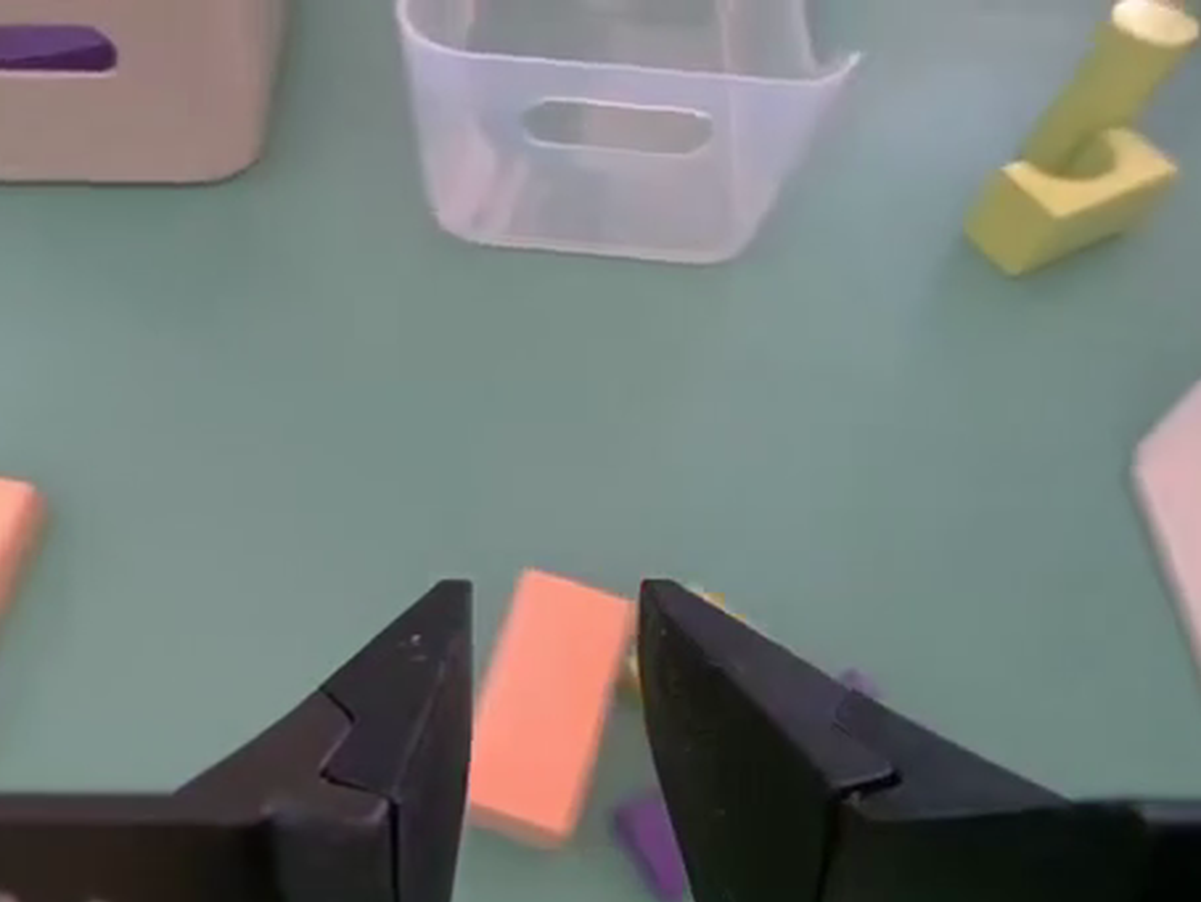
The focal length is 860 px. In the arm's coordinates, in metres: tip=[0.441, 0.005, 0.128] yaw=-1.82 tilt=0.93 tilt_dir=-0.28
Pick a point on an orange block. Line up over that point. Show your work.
Orange block: pixel (546, 694)
Going straight down, the gripper lands at: (507, 806)
Error right in the picture ≈ 0.009 m
Error up in the picture ≈ 0.025 m
Picture right, in the arm's axes = (cos(yaw), sin(yaw)) = (cos(-1.82), sin(-1.82)) = (-0.247, -0.969)
Picture up, in the arm's axes = (-sin(yaw), cos(yaw)) = (0.969, -0.247)
Move = error right · picture right + error up · picture up = 0.009 · (-0.247, -0.969) + 0.025 · (0.969, -0.247) = (0.022, -0.015) m
Goal = tip + move = (0.441, 0.005) + (0.022, -0.015) = (0.463, -0.010) m
Distance to move = √(0.022² + (-0.015)²) = 0.027 m
Lined up to begin with (within 0.02 m)? 0.027 ≥ 0.02, so no
